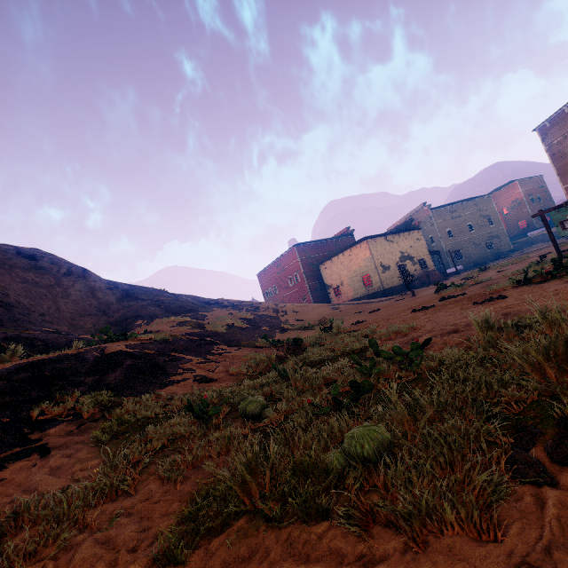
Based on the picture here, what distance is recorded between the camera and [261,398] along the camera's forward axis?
11.7ft

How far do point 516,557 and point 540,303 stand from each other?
5.47 metres

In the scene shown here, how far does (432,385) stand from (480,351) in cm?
82

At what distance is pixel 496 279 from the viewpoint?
40.6 feet

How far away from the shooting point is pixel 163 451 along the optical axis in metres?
3.08

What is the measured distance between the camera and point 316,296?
4175 cm

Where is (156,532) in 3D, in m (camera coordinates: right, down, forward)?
(-0.83, 1.63, 1.86)

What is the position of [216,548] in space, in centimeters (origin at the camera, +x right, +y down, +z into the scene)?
(-37, 143, 154)

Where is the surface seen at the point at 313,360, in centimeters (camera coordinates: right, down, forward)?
(62, 160, 593)

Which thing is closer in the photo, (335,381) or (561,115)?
(335,381)

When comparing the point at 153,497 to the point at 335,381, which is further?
the point at 335,381

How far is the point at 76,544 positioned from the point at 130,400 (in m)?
2.91

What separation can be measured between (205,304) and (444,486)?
23.8 metres

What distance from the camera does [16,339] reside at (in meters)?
7.60

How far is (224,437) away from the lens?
9.43ft

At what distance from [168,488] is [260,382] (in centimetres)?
264

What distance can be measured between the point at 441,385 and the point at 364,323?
874 cm

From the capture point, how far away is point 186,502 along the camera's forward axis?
2.08m

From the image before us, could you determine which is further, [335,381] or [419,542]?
[335,381]

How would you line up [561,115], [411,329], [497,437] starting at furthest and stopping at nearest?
1. [561,115]
2. [411,329]
3. [497,437]

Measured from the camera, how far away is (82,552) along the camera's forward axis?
180 cm

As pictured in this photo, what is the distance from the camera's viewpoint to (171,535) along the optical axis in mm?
1661

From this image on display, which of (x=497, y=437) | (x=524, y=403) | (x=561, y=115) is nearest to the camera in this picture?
(x=497, y=437)
